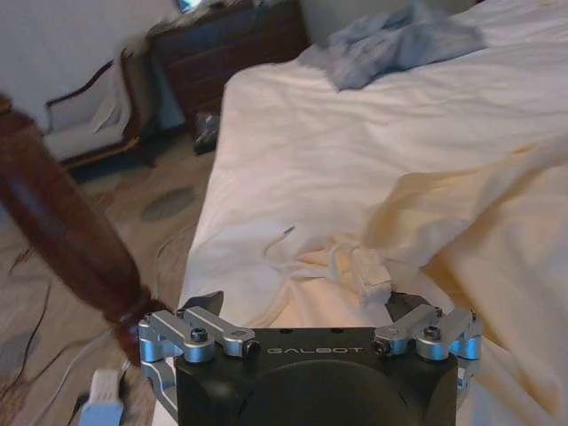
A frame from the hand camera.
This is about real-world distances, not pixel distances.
What distance is there between the spot at 479,145 and the spot at 139,213? Reply in plain English.
A string stretched from the spot at 479,145 to the spot at 139,213 would measure 80.7 inches.

How far is the spot at 280,128 beyond the spot at 96,280 as seen from the camera? Reply in plain English.
Behind the spot at 96,280, at a greater camera distance, sits the spot at 280,128, by 10.1 inches.

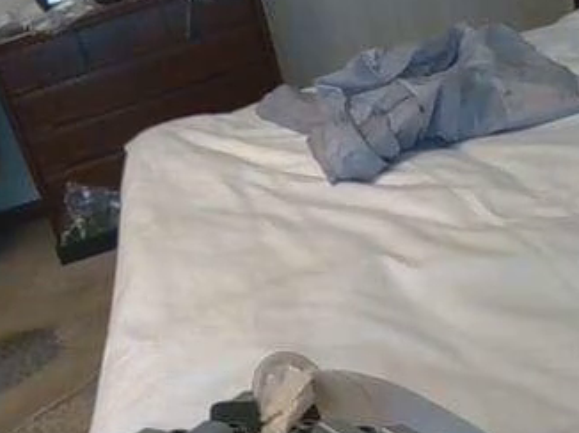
What distance is there between the spot at 466,387 and the spot at 22,283? Reply in plain English.
A string stretched from the spot at 466,387 to the spot at 22,283 would measure 97.9 inches.

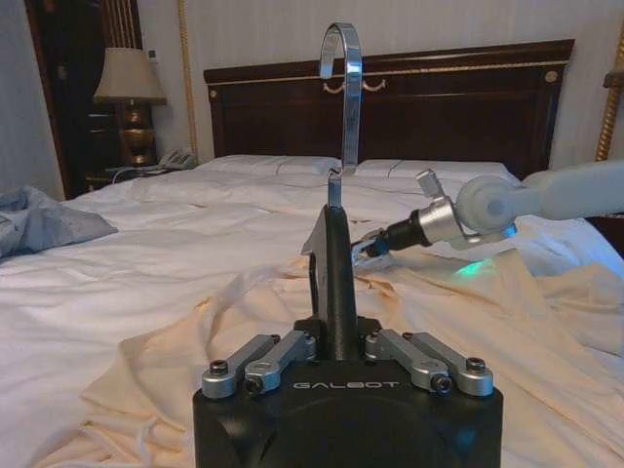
What distance is there between the spot at 63,165 and the spot at 296,117? Reply in plain English.
A string stretched from the spot at 63,165 to the spot at 296,117 would measure 91.6 inches.

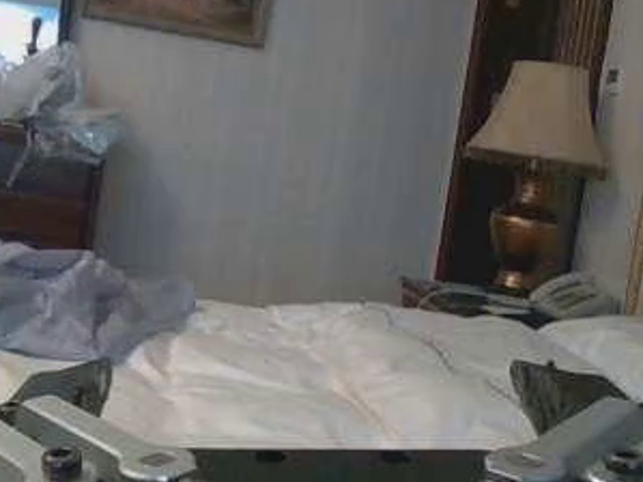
What distance is there between the spot at 373,207 and the spot at 87,76? Reply in plain English.
A string stretched from the spot at 373,207 to the spot at 87,76 would measure 55.9 inches.

